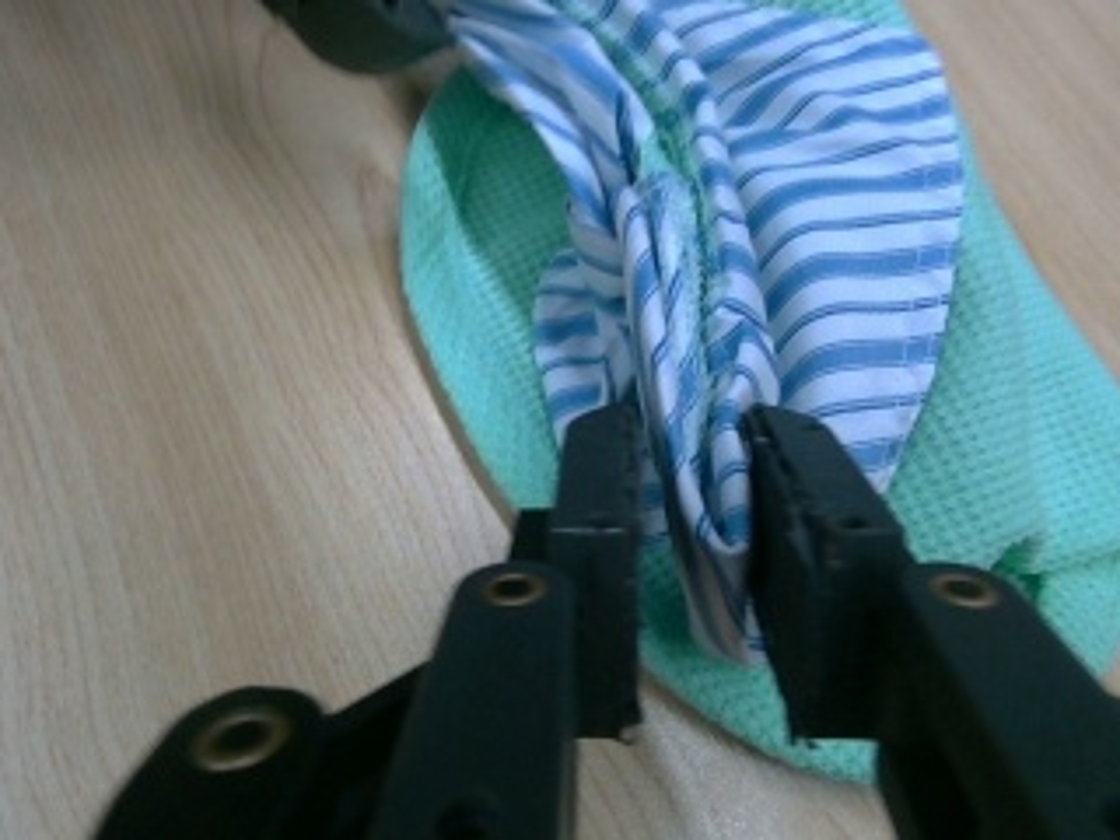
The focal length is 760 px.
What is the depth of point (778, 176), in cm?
12.6
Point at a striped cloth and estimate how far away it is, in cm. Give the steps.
Location: (747, 127)
Endpoints: (536, 347), (957, 240)
Apparent size = √((957 − 536)² + (347 − 240)²) = 434 px
True size ≈ 7.7 cm
Distance from the camera = focal length × true size ÷ apparent size = 760 × 7.7 ÷ 434 = 13.5 cm
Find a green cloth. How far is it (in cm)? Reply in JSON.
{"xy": [1041, 491], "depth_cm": 14.0}
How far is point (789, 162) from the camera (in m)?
0.13
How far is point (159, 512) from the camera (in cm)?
12.2
